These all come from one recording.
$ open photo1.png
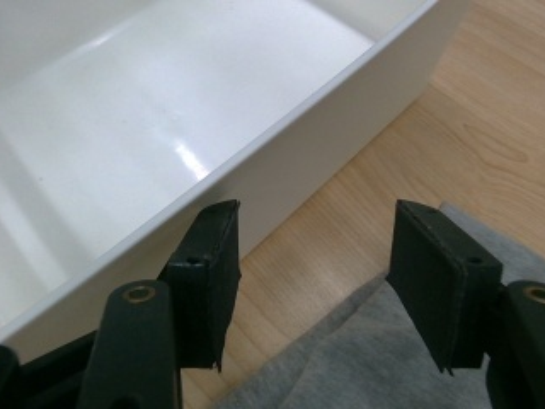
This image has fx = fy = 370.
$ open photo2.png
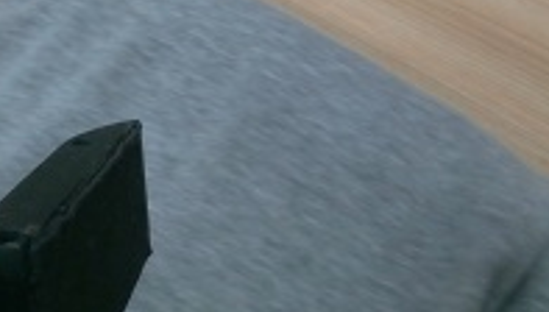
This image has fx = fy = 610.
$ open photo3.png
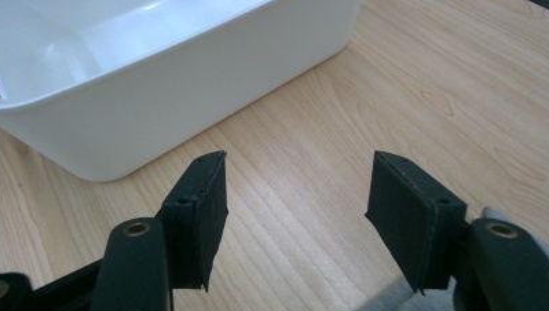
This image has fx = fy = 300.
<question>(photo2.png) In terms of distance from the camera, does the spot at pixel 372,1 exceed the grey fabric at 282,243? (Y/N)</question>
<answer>Y</answer>
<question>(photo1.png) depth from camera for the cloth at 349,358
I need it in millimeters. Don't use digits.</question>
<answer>One hundred twenty-nine millimetres</answer>
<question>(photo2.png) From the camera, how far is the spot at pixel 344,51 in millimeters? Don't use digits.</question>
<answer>One hundred ninety-two millimetres</answer>
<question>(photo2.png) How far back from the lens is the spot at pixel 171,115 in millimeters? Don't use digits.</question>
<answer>One hundred ninety millimetres</answer>
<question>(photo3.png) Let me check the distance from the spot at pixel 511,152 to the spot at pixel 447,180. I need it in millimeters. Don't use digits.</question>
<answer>Fifty-eight millimetres</answer>
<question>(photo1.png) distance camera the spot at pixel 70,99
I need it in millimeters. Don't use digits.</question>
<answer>Two hundred twenty-seven millimetres</answer>
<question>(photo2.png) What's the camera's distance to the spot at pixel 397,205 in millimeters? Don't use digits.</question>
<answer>One hundred seventy-three millimetres</answer>
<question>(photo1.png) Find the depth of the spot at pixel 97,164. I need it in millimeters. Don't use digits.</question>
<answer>Two hundred four millimetres</answer>
